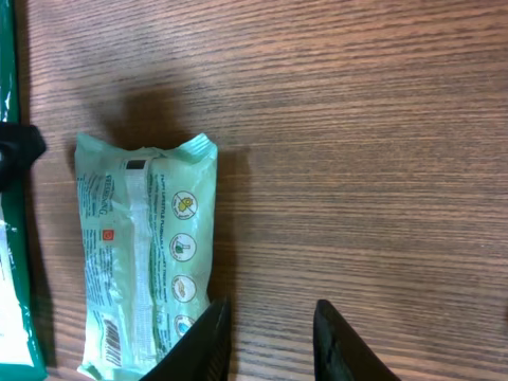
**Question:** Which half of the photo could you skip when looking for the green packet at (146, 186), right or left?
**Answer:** Right.

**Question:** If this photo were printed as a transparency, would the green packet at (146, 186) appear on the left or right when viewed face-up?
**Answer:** Left.

